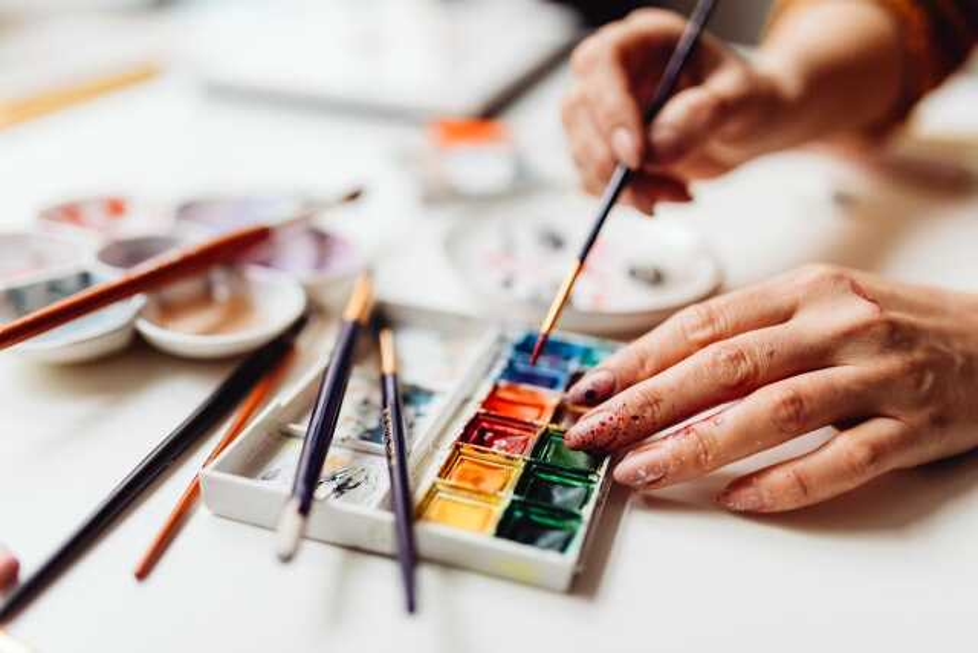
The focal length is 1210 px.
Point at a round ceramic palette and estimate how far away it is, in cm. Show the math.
Location: (608, 279)
Edges: (450, 245), (718, 279)
Size in pixels = √((718 − 450)² + (279 − 245)²) = 270 px
Physical size ≈ 11.8 cm
Depth = focal length × physical size ÷ size in pixels = 1210 × 11.8 ÷ 270 = 52.9 cm
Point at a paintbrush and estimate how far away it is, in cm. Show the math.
Location: (324, 419)
Edges: (281, 560), (367, 272)
Size in pixels = √((367 − 281)² + (560 − 272)²) = 301 px
Physical size ≈ 9.2 cm
Depth = focal length × physical size ÷ size in pixels = 1210 × 9.2 ÷ 301 = 37.0 cm
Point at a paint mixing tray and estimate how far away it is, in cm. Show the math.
Location: (450, 456)
Edges: (202, 474), (599, 456)
Size in pixels = √((599 − 202)² + (474 − 456)²) = 397 px
Physical size ≈ 12.5 cm
Depth = focal length × physical size ÷ size in pixels = 1210 × 12.5 ÷ 397 = 38.1 cm
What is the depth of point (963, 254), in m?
0.556
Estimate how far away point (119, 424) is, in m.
0.409
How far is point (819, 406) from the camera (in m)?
0.382
